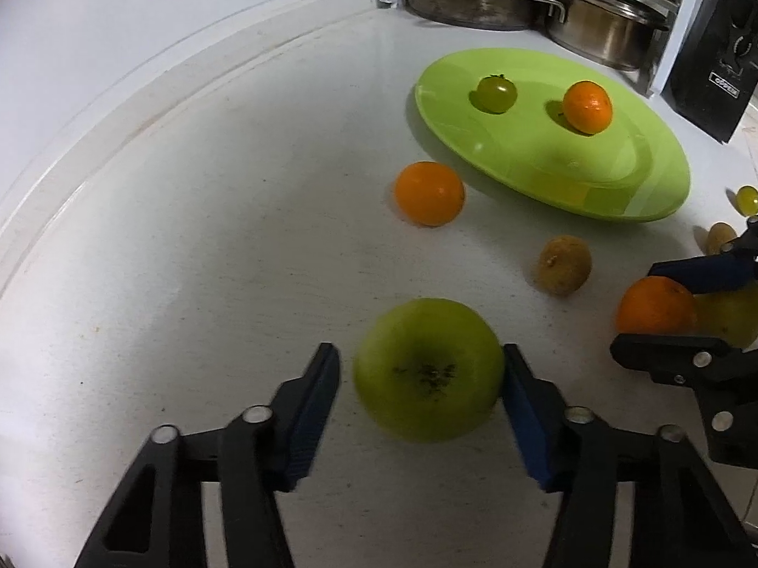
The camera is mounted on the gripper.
Q1. After spinning the image a half circle, would the lime-green plate seen at (629, 172) lie right or left of centre?
A1. Left

Q2. Poking the lime-green plate seen at (629, 172) so it moves toward the image's vertical centre line: left or right side?
A2. Right

